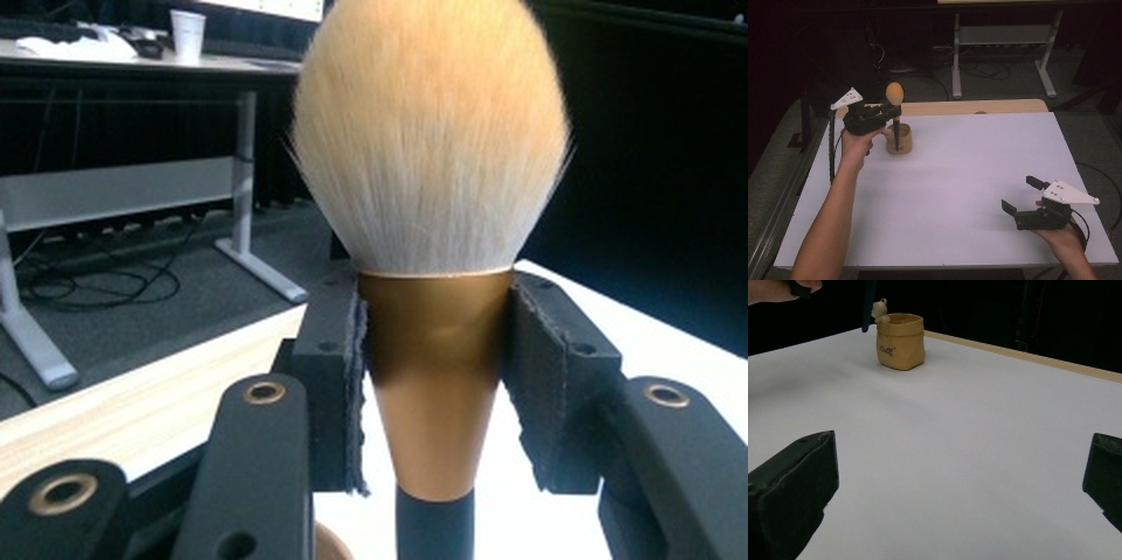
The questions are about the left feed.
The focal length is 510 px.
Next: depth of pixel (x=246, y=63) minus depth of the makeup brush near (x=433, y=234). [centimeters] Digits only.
115.9
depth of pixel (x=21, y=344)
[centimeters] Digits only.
135.0
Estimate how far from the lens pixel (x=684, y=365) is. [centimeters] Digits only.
47.8
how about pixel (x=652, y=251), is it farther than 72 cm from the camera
yes
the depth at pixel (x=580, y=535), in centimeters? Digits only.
29.7
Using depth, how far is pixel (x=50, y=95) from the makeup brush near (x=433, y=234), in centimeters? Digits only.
175.0
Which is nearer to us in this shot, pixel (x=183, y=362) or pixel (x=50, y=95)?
pixel (x=183, y=362)
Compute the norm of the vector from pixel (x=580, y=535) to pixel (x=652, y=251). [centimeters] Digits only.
77.6
